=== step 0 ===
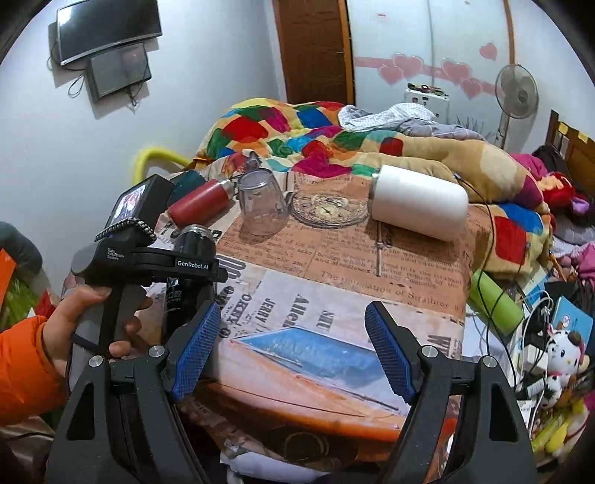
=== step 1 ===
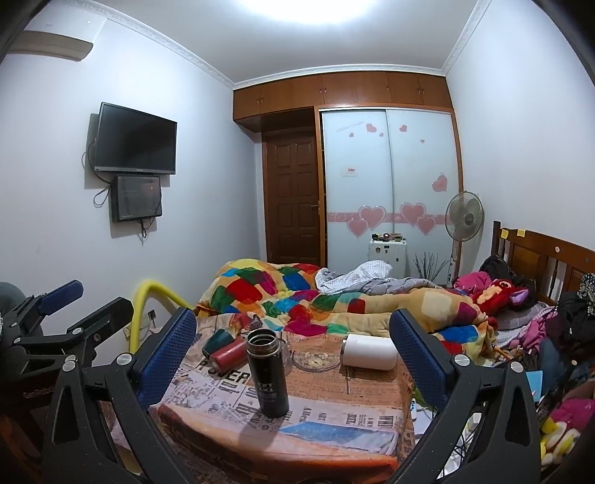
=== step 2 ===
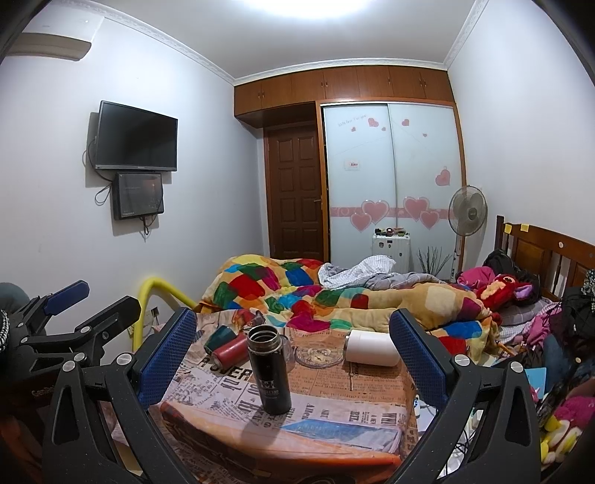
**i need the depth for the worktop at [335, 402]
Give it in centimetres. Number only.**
40.5

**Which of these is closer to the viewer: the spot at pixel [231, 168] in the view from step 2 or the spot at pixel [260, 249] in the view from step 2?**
spot at pixel [231, 168] in the view from step 2

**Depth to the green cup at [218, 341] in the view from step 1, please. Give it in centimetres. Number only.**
58.6

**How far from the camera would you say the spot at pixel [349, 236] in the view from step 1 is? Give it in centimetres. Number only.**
238.5

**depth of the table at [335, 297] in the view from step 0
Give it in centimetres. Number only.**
26.4

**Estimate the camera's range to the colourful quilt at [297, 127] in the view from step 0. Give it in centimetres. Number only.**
90.9

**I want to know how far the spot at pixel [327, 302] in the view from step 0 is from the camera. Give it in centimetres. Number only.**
26.1

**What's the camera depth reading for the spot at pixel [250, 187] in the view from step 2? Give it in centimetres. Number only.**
298.7

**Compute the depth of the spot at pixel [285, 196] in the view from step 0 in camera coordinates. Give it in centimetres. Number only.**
41.5

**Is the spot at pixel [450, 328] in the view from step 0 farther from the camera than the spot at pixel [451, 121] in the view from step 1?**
no

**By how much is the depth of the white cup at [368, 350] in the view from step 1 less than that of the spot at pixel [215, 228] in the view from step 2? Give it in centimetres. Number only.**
177.9

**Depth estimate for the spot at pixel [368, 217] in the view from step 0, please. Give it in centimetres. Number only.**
34.5

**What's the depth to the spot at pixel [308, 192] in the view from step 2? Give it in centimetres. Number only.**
304.2

